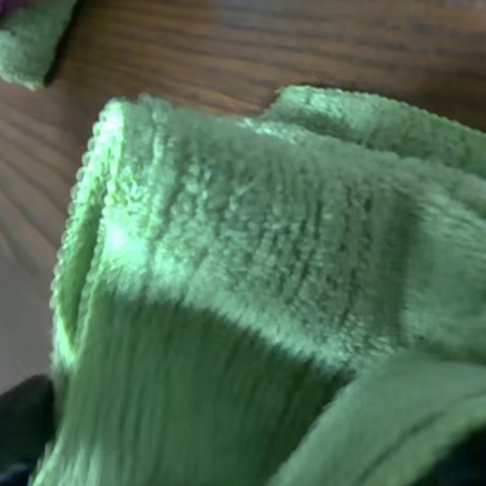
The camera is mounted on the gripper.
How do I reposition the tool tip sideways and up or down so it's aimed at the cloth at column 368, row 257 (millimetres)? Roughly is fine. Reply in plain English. About 26 millimetres to the right and 26 millimetres up.
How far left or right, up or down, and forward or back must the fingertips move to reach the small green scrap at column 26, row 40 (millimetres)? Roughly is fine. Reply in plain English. Move 105 millimetres to the left, 62 millimetres up and 176 millimetres forward.
